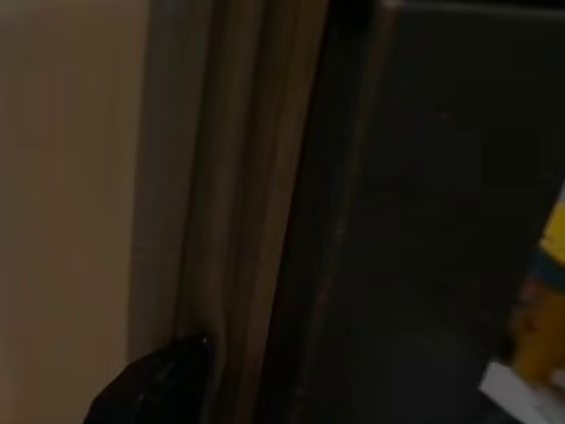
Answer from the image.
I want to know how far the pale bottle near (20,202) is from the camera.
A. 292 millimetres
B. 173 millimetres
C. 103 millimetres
C
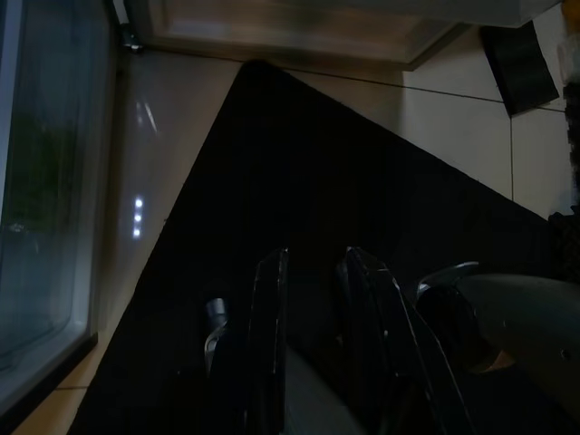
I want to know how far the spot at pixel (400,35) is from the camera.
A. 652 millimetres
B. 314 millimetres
A
